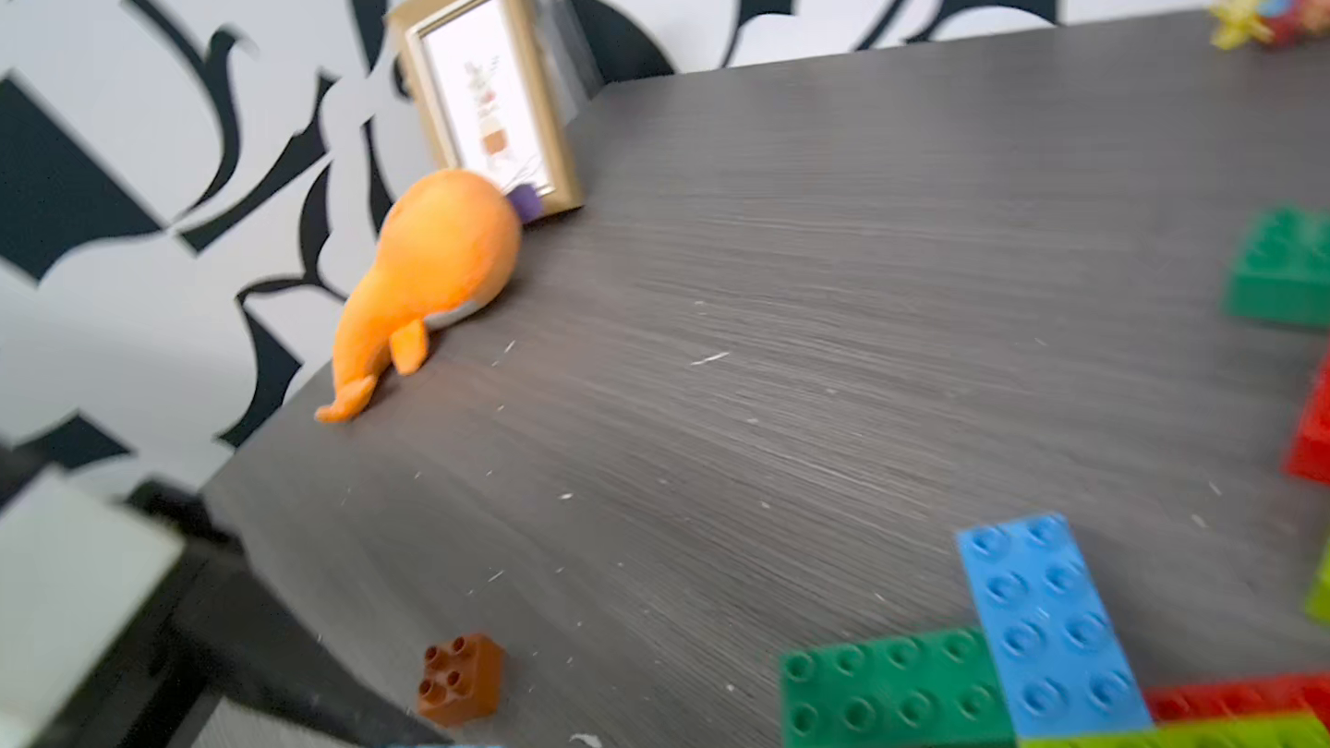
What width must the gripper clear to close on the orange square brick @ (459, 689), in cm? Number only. 3.8
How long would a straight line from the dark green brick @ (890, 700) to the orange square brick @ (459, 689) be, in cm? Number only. 18.9
